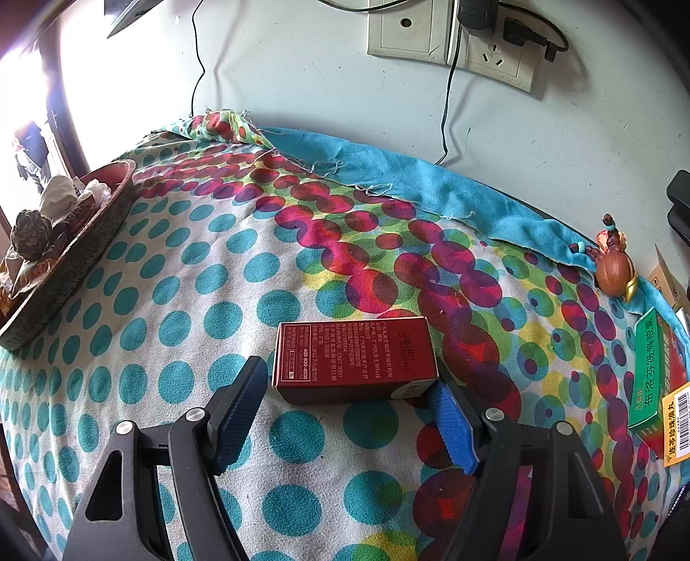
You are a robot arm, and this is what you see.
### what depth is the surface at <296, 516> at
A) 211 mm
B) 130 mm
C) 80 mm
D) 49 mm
C)

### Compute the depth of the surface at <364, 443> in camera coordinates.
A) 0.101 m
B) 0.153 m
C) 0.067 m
A)

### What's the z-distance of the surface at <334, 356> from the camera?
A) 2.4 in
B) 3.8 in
B)

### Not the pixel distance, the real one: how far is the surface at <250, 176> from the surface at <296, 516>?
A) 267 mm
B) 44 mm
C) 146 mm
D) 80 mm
A)

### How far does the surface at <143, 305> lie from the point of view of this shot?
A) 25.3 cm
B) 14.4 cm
B)

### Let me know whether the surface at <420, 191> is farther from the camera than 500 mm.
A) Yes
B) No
B)

